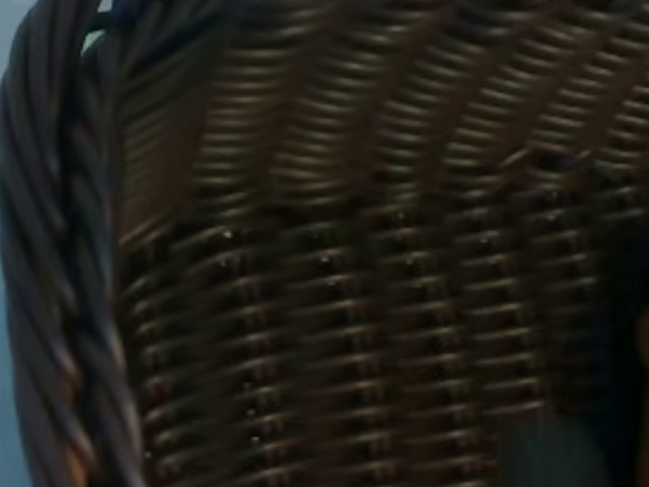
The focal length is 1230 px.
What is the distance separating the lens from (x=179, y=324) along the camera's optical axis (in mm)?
248

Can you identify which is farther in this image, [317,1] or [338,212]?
[338,212]

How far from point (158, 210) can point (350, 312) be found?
4.5cm

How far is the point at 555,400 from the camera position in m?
0.270

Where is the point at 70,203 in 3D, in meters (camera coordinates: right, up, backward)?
(-0.035, 0.006, -0.172)

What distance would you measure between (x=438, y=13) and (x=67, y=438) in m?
0.091

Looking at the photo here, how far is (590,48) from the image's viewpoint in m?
0.230

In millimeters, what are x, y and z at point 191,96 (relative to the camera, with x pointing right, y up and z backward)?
(-23, 25, -210)

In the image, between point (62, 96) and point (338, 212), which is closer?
point (62, 96)

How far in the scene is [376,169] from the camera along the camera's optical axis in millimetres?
255

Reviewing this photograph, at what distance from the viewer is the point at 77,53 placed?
17.4cm

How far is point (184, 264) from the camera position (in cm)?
24.8

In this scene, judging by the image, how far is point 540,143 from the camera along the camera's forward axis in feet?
0.859

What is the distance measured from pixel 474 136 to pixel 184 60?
78 millimetres

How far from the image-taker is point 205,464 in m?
0.247

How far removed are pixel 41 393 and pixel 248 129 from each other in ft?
0.247

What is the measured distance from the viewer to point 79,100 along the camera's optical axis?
17.4 cm

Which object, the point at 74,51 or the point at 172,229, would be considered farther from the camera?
the point at 172,229

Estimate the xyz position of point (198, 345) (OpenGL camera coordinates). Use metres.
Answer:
(-0.025, -0.020, -0.248)

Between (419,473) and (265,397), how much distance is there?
0.119 feet

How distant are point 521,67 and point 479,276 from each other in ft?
0.173
